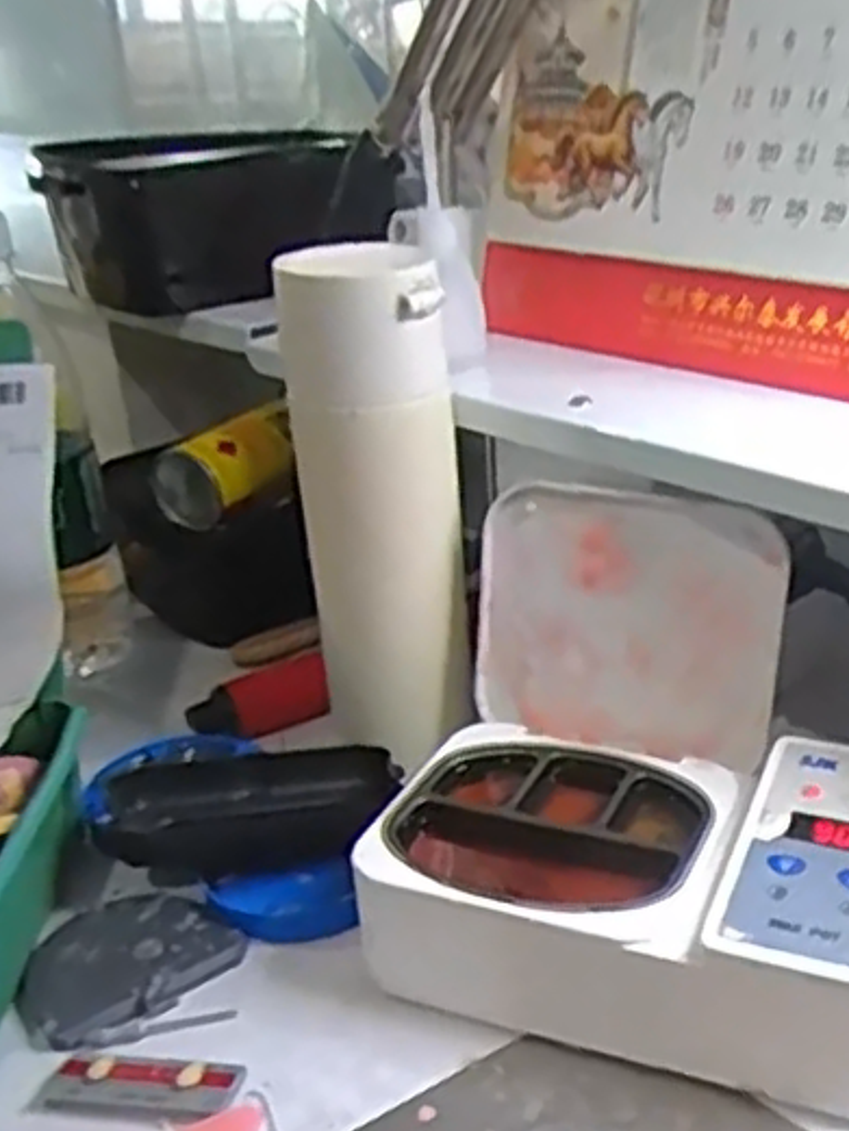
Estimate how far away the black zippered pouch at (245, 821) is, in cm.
50.0
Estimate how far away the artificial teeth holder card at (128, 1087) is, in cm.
39.0
